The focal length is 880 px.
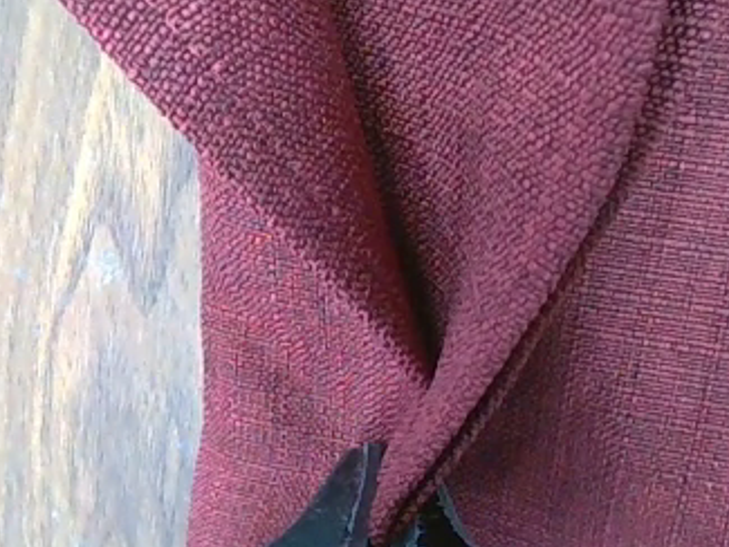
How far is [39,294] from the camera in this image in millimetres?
173

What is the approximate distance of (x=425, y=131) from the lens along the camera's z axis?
13.0 centimetres

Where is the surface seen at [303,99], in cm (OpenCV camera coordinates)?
(-0.8, -2.4, 12.5)

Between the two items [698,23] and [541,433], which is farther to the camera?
[541,433]

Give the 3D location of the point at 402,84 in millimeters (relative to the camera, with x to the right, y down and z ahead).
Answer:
(6, -27, 129)

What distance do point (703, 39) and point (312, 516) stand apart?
0.263 feet

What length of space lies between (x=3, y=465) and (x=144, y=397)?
0.133 ft

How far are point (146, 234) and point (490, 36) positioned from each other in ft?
0.241

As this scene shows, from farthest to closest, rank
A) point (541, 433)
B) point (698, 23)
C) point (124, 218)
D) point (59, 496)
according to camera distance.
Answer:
point (59, 496) → point (124, 218) → point (541, 433) → point (698, 23)

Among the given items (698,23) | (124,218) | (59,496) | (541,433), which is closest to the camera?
(698,23)

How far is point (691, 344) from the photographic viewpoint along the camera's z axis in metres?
0.124

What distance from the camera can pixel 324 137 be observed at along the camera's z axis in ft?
0.415

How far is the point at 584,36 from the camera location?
0.371 feet

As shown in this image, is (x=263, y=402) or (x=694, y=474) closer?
(x=694, y=474)

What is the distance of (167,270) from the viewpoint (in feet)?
0.528

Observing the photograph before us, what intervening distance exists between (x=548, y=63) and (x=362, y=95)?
0.029 meters

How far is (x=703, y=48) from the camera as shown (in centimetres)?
11.4

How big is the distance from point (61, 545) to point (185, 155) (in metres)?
0.089

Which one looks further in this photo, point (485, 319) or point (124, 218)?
point (124, 218)

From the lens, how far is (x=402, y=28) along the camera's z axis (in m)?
0.126

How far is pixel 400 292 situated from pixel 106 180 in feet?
0.203

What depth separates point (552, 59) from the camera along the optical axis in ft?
0.382

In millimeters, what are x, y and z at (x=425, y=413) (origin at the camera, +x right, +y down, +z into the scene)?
(9, 21, 127)
